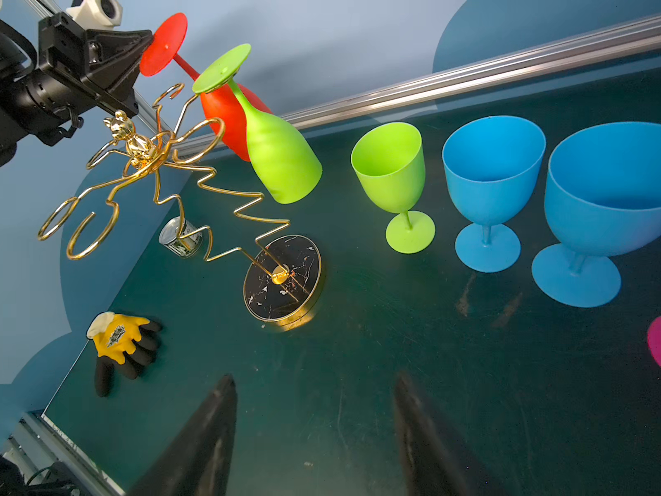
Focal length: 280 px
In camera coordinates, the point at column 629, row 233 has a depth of 22.1 cm.
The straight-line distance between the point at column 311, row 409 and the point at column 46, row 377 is 70.3 cm.
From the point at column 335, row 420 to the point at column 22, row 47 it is 56.8 cm.
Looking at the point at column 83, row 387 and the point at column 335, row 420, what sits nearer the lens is the point at column 335, row 420.
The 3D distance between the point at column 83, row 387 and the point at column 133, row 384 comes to 15.8 cm.
